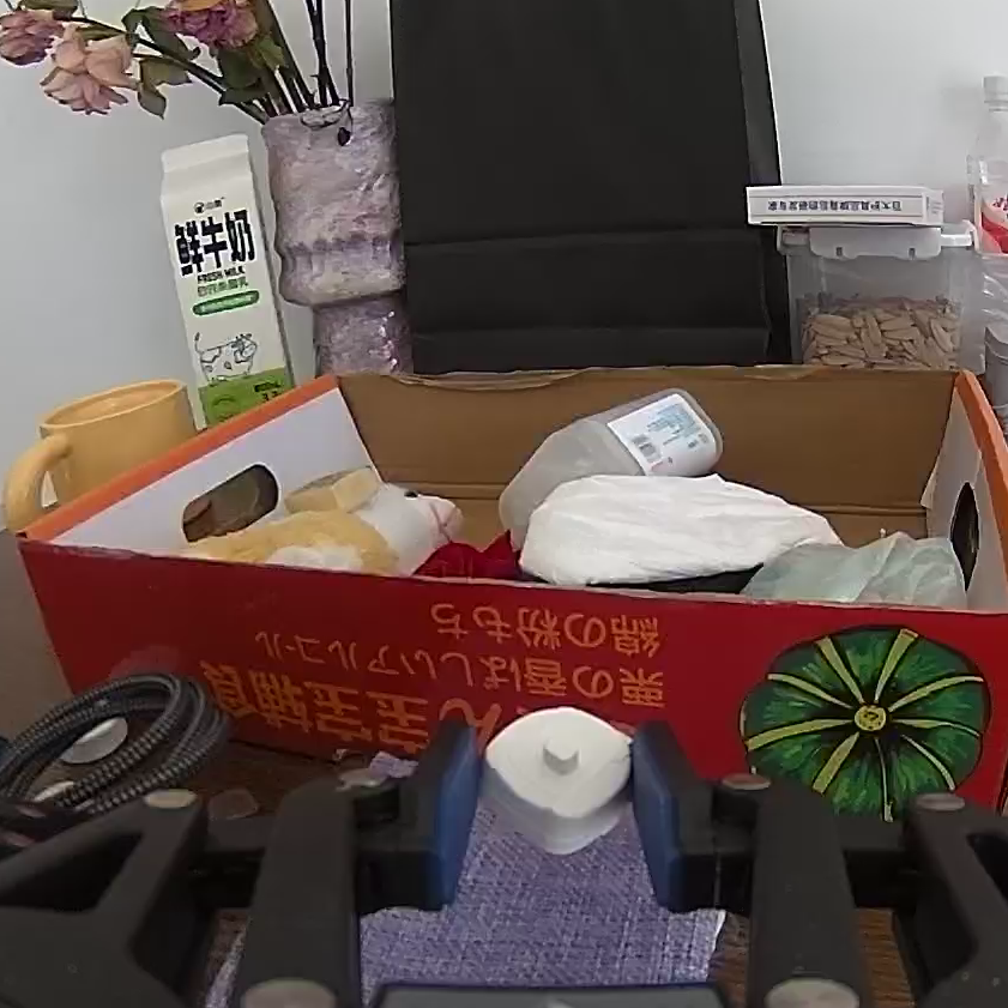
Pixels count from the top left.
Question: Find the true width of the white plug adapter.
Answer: 1.9 centimetres

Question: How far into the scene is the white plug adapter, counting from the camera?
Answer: 11.7 centimetres

